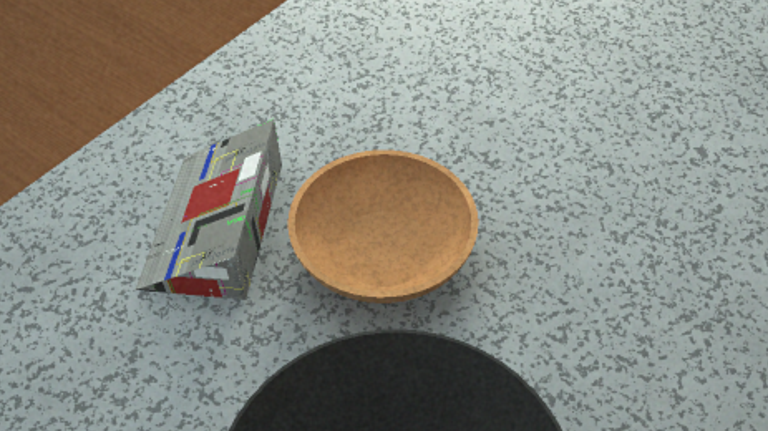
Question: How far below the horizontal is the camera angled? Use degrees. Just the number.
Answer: 50

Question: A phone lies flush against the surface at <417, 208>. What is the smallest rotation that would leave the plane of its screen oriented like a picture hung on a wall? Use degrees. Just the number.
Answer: 53

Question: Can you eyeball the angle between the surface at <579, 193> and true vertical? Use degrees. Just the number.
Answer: 90

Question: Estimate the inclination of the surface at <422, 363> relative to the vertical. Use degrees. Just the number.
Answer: 13

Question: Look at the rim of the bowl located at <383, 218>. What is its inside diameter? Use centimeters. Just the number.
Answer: 11.6

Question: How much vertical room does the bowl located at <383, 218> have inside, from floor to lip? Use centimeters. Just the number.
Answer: 3.2

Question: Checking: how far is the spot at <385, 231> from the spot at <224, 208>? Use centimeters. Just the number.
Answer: 11.1

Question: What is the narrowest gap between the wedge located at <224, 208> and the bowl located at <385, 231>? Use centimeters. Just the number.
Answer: 2.4

